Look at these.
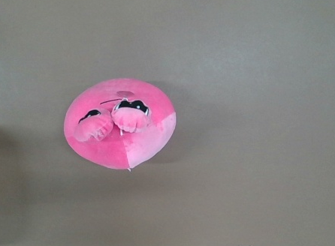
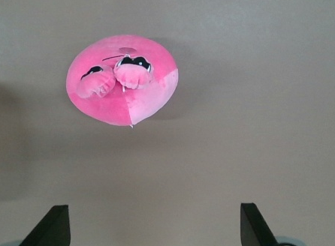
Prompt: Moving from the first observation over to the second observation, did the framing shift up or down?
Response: down

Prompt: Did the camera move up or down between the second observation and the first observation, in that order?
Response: up

